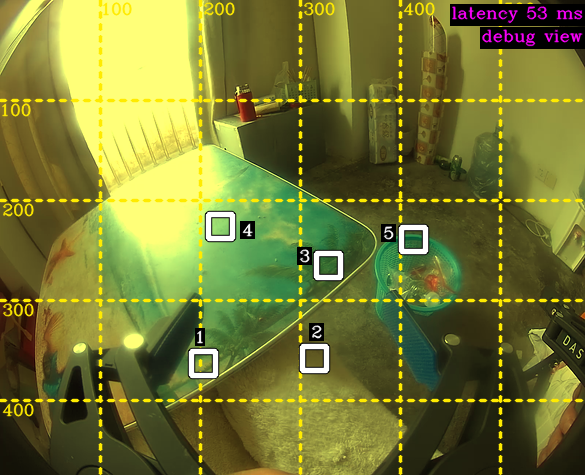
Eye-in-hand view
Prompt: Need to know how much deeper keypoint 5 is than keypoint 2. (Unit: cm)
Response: I'd say 40.7 cm.

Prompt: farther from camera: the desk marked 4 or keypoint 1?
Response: The desk marked 4 lies farther out.

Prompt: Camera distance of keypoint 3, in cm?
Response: The camera is 25.1 cm from keypoint 3.

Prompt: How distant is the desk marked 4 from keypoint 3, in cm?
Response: Approximately 16.8 cm.

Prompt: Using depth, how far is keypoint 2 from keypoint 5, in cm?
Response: Around 54.0 cm.

